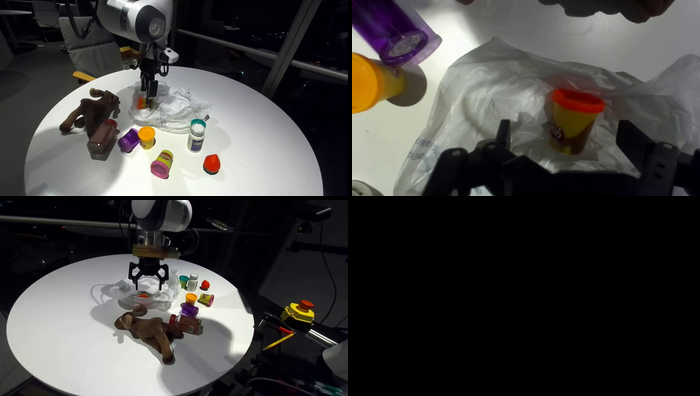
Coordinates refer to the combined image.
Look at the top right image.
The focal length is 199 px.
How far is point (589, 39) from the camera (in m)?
0.208
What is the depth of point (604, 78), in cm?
18.8
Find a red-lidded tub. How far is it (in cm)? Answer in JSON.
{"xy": [573, 122], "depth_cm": 18.5}
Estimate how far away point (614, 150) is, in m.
0.216
